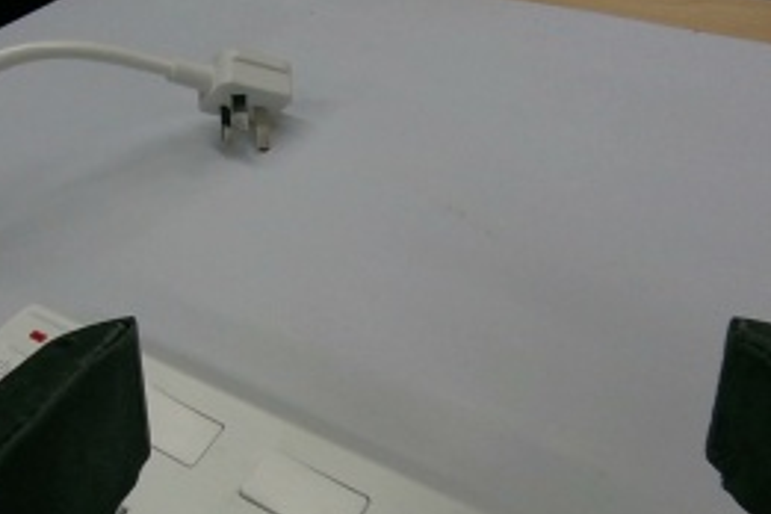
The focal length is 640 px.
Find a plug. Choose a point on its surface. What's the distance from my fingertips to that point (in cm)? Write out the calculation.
Where the fingertips would meet: pixel (419, 338), depth ~ 11.2 cm
Plug: pixel (246, 96), depth ~ 28.1 cm
Ahead = object depth - fingertip depth = 28.1 - 11.2 = 16.9 cm
Right of the fingertips ~ -6.2 cm
Down from the fingertips ~ -9.6 cm
Distance = sqrt(ahead**2 + right**2 + down**2) = sqrt(16.9**2 + (-6.2)**2 + (-9.6)**2) = 20.4 cm
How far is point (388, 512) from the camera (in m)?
0.145
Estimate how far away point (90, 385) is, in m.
0.078
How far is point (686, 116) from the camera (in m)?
0.271
